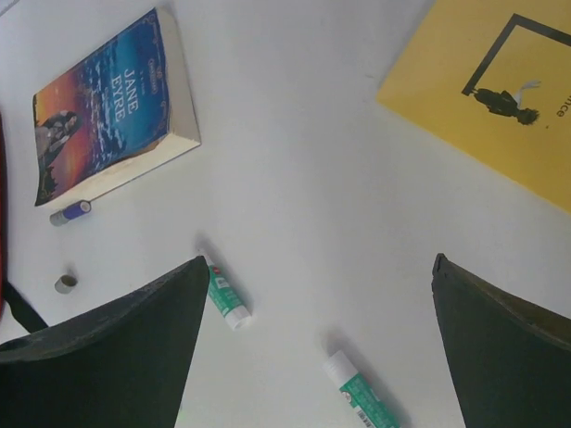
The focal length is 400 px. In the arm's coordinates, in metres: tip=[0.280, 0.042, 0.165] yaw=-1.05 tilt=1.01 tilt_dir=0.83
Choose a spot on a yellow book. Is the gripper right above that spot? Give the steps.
Yellow book: at (567, 121)
Going straight down, the gripper lands at: (415, 254)
Error right in the picture: about 0.099 m
Error up in the picture: about 0.085 m
Picture right, in the arm's axes = (cos(yaw), sin(yaw)) = (cos(-1.05), sin(-1.05)) = (0.498, -0.867)
Picture up, in the arm's axes = (-sin(yaw), cos(yaw)) = (0.867, 0.498)
Move = error right * picture right + error up * picture up = 0.099 * (0.498, -0.867) + 0.085 * (0.867, 0.498) = (0.123, -0.044) m
Goal = tip + move = (0.280, 0.042) + (0.123, -0.044) = (0.403, -0.002) m
Length of the move = sqrt(0.123^2 + (-0.044)^2) = 0.131 m
Lined up (within 0.02 m)? 0.131 >= 0.02, so no
